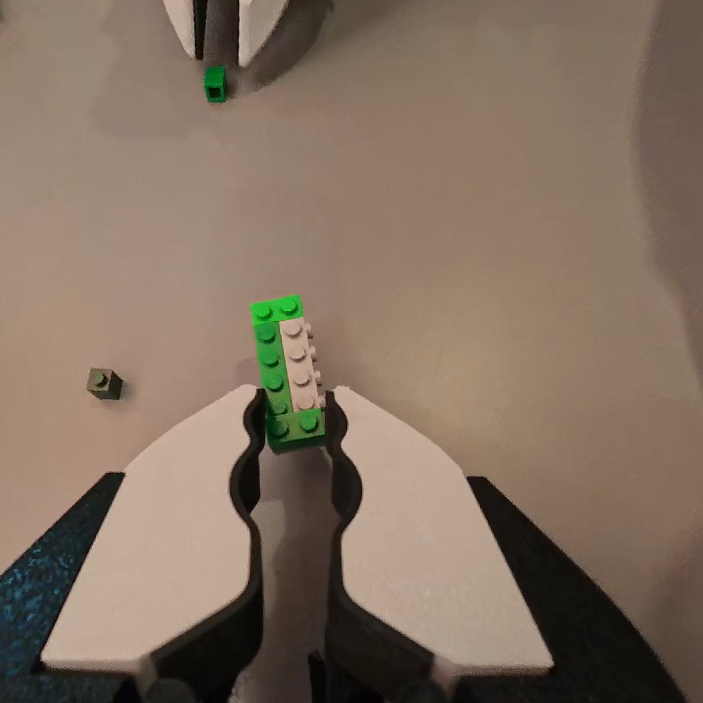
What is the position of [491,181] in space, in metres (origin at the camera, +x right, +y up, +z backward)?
(0.052, 0.063, -0.214)

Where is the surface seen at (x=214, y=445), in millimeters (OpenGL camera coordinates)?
(-29, -21, -98)

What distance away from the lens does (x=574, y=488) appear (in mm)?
164

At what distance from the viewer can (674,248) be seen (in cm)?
20.5

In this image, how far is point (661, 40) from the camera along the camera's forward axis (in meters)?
0.25

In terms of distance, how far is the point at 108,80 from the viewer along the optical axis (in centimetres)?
22.7

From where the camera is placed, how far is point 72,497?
0.15 m

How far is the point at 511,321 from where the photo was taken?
0.19 m

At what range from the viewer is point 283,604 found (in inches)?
5.54

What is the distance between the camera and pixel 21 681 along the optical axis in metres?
0.05

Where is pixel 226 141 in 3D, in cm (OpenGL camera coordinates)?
(-5.5, 8.4, -21.6)

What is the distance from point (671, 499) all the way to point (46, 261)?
23.8cm

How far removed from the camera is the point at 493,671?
0.06 meters
